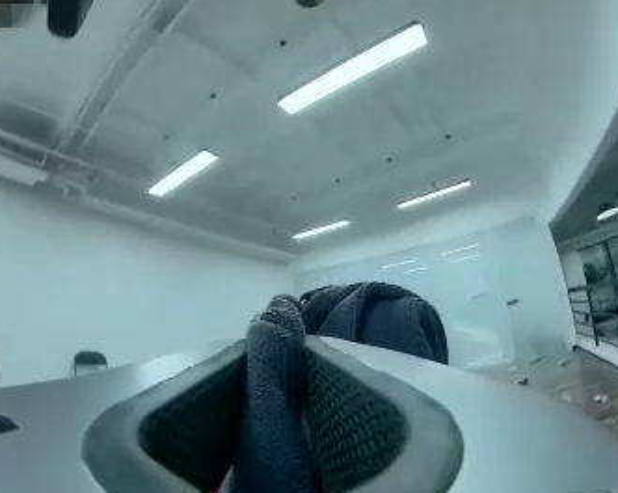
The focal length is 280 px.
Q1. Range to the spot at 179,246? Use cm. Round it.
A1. 472 cm.

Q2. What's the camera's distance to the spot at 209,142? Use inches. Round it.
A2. 144 in.

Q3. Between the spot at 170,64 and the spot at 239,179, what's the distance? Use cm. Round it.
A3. 260 cm.

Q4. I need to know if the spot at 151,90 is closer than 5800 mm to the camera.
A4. Yes.

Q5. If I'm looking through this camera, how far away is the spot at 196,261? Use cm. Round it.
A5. 495 cm.

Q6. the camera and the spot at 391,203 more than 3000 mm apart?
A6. Yes.

